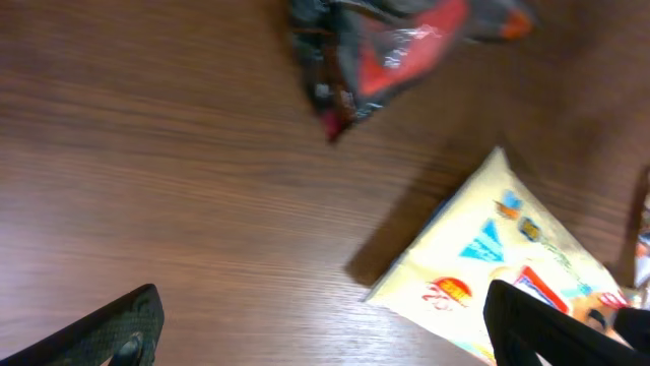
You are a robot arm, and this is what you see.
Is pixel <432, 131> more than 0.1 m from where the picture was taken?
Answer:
yep
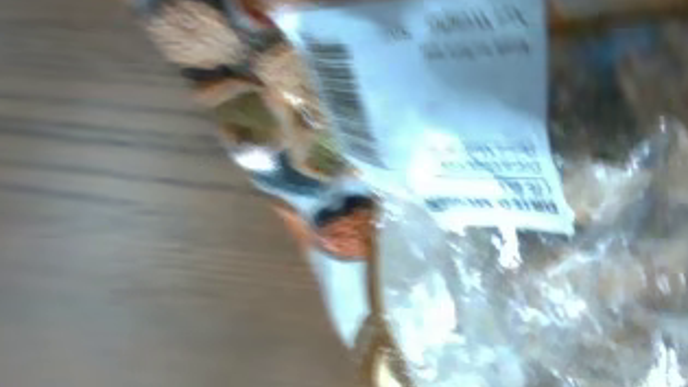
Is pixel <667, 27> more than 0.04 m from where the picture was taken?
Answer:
yep
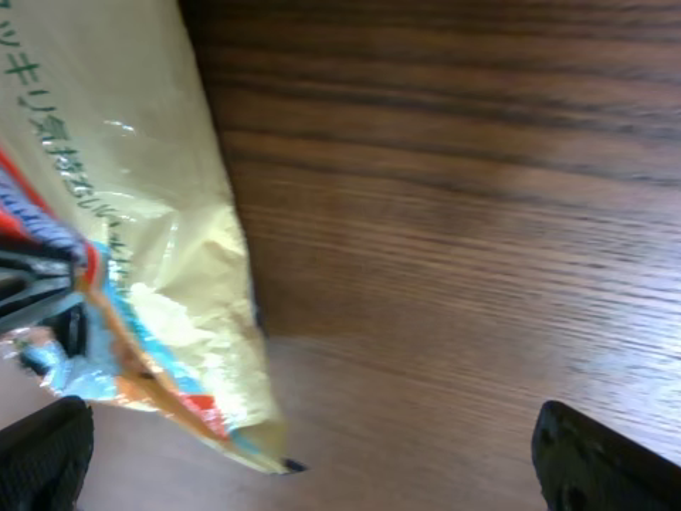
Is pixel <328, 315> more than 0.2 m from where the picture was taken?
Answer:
nope
